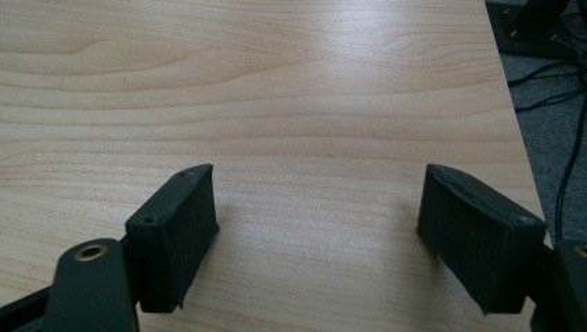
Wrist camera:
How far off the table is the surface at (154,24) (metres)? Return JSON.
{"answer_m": 0.000}

